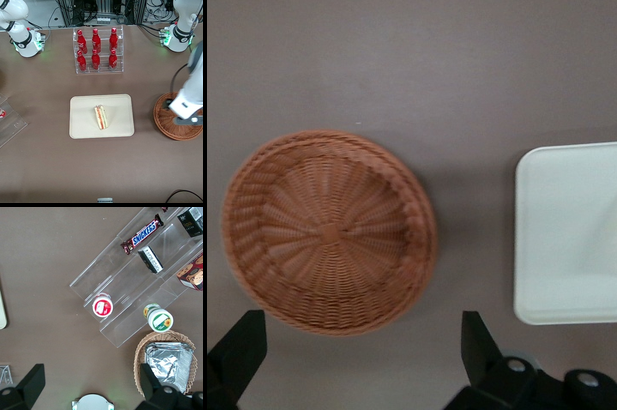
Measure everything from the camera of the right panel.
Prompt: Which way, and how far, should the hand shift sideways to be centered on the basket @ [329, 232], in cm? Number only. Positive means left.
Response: 7.7

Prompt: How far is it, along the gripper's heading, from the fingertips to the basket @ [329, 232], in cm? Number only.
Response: 32.3

